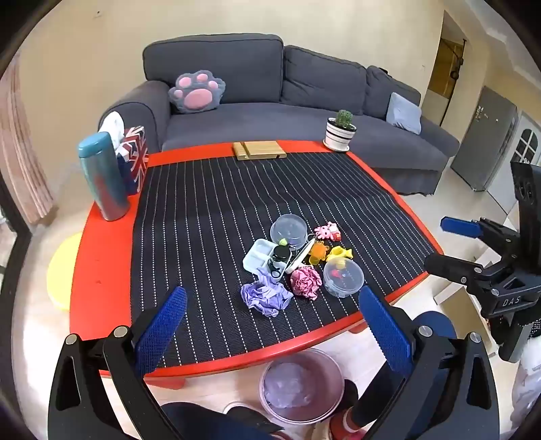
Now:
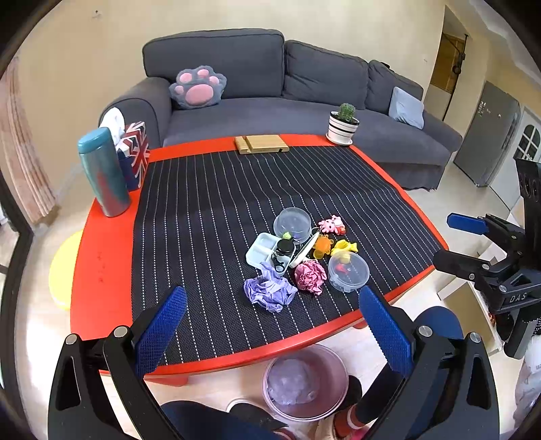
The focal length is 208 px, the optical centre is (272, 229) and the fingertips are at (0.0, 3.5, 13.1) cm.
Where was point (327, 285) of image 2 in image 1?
[322, 290]
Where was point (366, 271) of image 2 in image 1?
[361, 277]
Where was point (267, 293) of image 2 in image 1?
[263, 298]
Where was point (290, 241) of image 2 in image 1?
[287, 247]
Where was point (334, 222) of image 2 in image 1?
[330, 229]
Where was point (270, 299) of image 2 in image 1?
[266, 304]
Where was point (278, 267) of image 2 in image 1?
[274, 273]
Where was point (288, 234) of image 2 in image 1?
[284, 240]
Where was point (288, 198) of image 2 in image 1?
[285, 205]
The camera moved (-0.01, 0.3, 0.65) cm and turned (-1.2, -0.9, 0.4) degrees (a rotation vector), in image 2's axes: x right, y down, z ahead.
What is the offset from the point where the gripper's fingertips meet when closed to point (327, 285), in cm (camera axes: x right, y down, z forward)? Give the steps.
Match in image 1: (322, 290)
Lens distortion: small
With the camera's turn undone = (322, 290) rotated by (1.2, 0.9, -0.4) degrees = (326, 285)
Disparity in x = 326 - 327 = -1 px, too small to triangulate
Depth by eye: about 27.1 cm
Right of the camera: about 7.5 cm
Down from the camera: about 7.6 cm
From the fingertips = (right, down, depth) - fingertips = (7.5, 7.6, 27.1) - (0.0, 3.5, 13.1) = (7.5, 4.1, 14.0) cm
If I closed now, would that point be between the fingertips? no
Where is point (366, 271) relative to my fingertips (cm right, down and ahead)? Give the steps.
Match in image 1: (361, 277)
Lens distortion: small
With the camera's turn undone = (361, 277) rotated by (1.2, 0.9, -0.4) degrees = (365, 272)
Disparity in x = 365 - 366 = -1 px, too small to triangulate
Depth by eye: about 26.2 cm
Right of the camera: about 13.0 cm
Down from the camera: about 5.8 cm
From the fingertips = (right, down, depth) - fingertips = (13.0, 5.8, 26.2) - (0.0, 3.5, 13.1) = (13.0, 2.3, 13.1) cm
If I closed now, would that point be between the fingertips? no
